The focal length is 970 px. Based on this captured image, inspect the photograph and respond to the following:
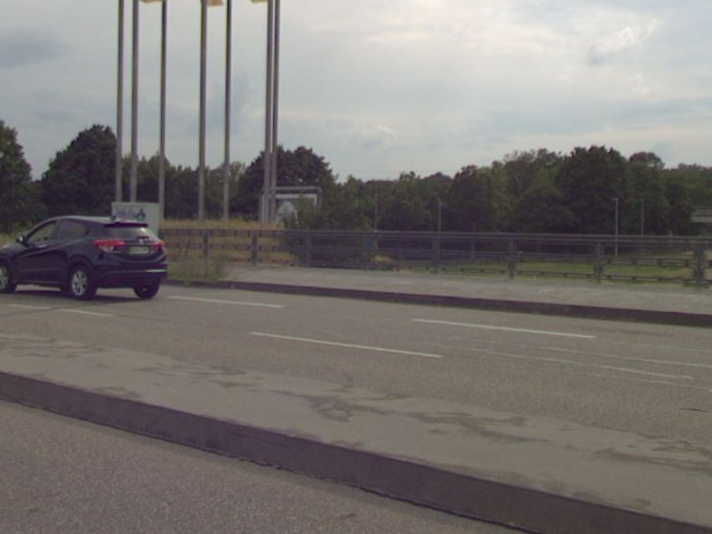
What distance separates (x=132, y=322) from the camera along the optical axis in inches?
473

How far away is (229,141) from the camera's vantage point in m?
51.8

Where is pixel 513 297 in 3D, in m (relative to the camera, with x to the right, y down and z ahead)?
(2.90, 0.52, 18.33)

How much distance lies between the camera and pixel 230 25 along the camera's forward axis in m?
51.4

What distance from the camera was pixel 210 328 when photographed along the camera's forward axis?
38.7 ft

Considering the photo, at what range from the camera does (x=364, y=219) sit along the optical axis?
31.4m

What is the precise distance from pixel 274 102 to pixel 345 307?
34.5 meters

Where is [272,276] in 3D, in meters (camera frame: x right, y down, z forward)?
(-1.96, 0.22, 22.45)

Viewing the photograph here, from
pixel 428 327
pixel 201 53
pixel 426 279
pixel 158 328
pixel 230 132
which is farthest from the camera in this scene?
pixel 230 132

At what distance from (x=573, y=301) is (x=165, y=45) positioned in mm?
38046

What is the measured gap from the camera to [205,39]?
43.7 meters

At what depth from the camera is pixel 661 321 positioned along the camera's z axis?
51.8 feet

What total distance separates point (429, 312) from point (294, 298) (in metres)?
3.39

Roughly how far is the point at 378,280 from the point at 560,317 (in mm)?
6331

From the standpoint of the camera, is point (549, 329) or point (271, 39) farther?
point (271, 39)

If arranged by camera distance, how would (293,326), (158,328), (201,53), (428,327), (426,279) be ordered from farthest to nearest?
(201,53)
(426,279)
(428,327)
(293,326)
(158,328)

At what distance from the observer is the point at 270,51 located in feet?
150

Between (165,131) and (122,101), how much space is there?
384 centimetres

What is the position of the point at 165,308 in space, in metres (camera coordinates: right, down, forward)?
(-2.88, 0.61, 14.46)

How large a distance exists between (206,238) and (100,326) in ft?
19.7

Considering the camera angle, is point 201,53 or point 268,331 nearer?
point 268,331

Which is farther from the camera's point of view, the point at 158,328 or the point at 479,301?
the point at 479,301

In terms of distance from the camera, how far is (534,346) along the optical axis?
11.3 m
